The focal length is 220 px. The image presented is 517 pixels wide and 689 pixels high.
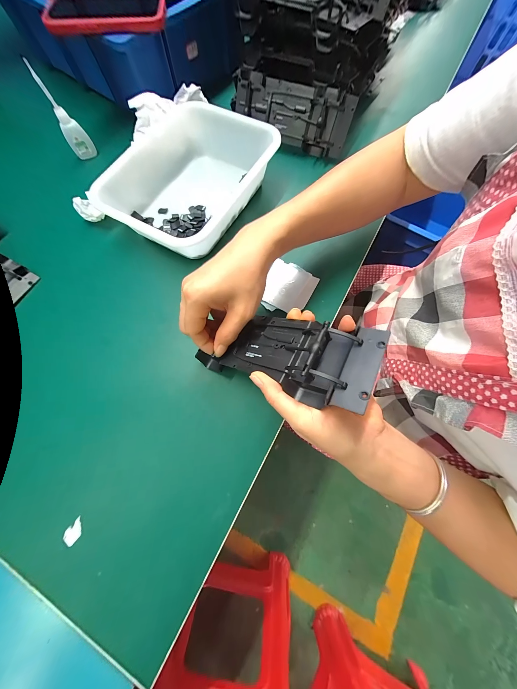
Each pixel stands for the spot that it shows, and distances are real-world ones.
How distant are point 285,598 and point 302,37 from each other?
4.333 feet

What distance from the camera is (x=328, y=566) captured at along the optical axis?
81.2cm

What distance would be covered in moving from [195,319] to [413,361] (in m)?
0.223

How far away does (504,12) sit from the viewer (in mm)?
642

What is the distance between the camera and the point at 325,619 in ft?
2.410

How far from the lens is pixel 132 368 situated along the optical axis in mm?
286

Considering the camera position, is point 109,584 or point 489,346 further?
point 109,584

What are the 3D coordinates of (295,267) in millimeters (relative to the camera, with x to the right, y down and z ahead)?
(54, -112, 316)

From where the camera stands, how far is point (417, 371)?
22.0 cm

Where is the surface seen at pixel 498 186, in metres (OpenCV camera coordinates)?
(0.189, -0.125, 0.172)

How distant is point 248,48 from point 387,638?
159.2 cm

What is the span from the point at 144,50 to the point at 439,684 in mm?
1818

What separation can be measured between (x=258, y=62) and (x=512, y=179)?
1.453ft

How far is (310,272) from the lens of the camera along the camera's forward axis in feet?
1.029

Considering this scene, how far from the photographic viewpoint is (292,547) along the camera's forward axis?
827 mm

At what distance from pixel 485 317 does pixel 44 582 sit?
465 mm

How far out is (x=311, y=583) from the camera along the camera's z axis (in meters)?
0.790

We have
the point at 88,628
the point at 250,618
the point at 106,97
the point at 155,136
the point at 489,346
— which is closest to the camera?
the point at 489,346

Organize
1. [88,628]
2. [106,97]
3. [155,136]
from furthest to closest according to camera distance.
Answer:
[106,97] > [155,136] > [88,628]

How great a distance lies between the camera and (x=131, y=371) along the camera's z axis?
11.22 inches

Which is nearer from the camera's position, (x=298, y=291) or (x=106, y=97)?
(x=298, y=291)

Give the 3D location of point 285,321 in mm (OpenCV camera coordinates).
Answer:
(27, -24, 224)

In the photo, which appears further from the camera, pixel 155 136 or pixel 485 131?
pixel 155 136
